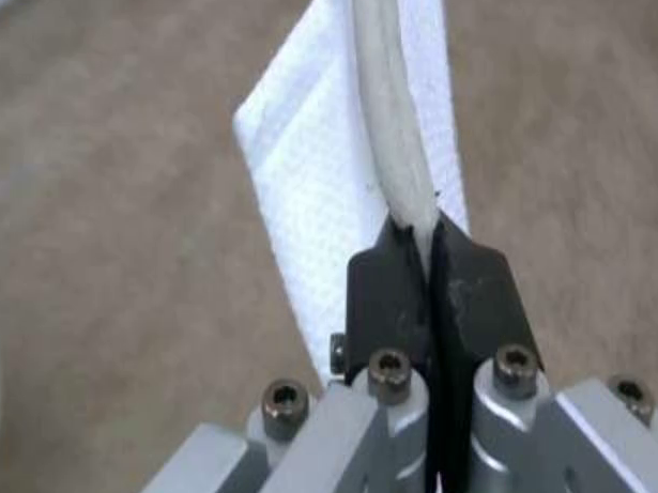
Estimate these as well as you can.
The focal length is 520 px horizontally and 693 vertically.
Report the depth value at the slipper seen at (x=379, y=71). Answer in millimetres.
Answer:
about 124 millimetres
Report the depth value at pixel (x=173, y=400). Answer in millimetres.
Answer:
about 531 millimetres
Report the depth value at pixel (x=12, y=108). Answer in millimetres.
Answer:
about 729 millimetres
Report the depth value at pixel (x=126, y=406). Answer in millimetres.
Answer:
about 530 millimetres
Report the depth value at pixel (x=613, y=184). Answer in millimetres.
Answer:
about 674 millimetres
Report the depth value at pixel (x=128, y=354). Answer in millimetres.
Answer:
about 559 millimetres
